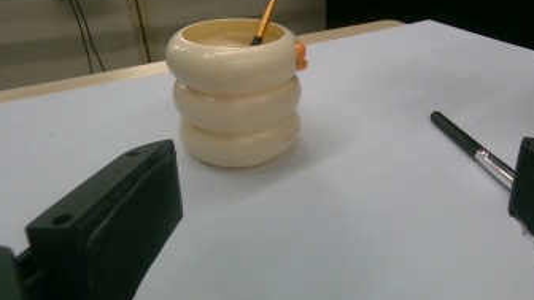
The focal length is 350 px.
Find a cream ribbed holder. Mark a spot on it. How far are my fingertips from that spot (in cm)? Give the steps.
Where the fingertips would meet: at (339, 151), depth ~ 11.4 cm
Cream ribbed holder: at (236, 94), depth ~ 24.0 cm
Forward = object depth - fingertip depth = 24.0 - 11.4 = 12.6 cm
Right of the fingertips ~ -6.1 cm
Down from the fingertips ~ -3.1 cm
Total distance = sqrt(forward**2 + right**2 + down**2) = sqrt(12.6**2 + (-6.1)**2 + (-3.1)**2) = 14.3 cm
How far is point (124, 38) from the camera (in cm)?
136.6
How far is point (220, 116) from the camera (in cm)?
24.8
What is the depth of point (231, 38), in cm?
30.4
